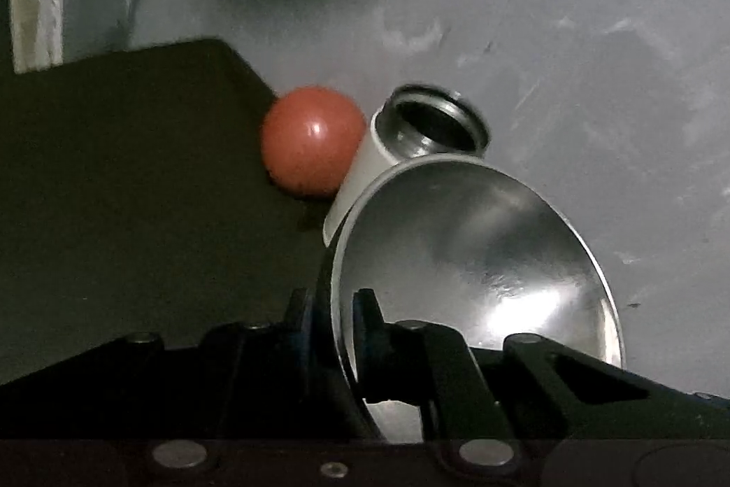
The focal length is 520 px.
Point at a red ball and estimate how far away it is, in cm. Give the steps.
Position in the image: (314, 129)
Endpoints: (285, 189), (331, 89)
Apparent span = √((331 - 285)² + (189 - 89)²) = 110 px
Actual span ≈ 6.7 cm
Distance from the camera = focal length · actual span / apparent span = 520 · 6.7 / 110 = 31.7 cm
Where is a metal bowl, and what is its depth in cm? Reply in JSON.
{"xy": [454, 243], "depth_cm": 18.5}
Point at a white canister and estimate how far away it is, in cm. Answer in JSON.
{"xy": [423, 120], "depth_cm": 25.9}
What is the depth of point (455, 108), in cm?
27.0
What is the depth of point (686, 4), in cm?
17.9
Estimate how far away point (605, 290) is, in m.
0.178
